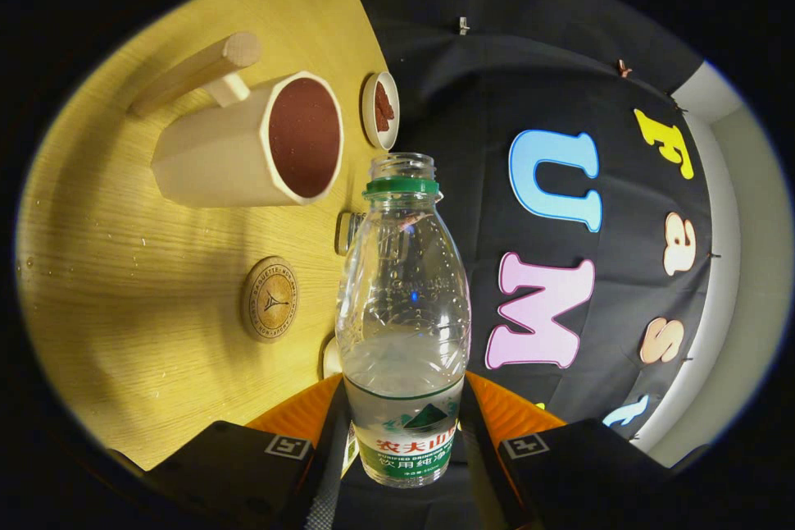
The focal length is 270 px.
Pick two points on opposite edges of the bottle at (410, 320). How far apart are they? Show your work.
True size ≈ 5.5 cm
Endpoints: (337, 320), (470, 320)
Size in the image = 470 − 337 = 133 px
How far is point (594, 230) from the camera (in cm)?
61.9
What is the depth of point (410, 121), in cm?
69.1
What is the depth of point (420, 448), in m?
0.10
